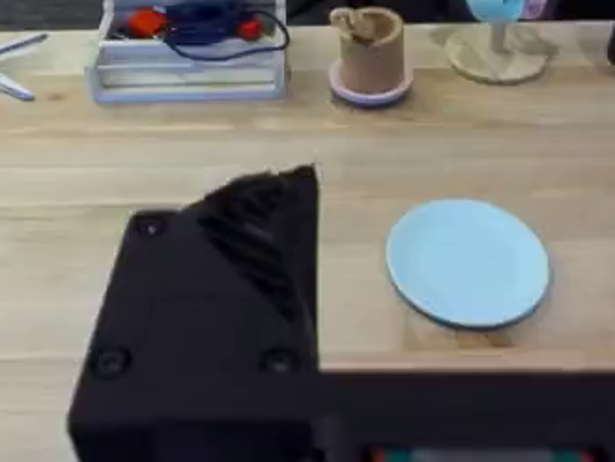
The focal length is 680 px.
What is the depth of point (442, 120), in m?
0.623
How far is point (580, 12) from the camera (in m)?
1.699
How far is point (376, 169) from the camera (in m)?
0.574
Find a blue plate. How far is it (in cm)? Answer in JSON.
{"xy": [466, 257], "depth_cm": 49.6}
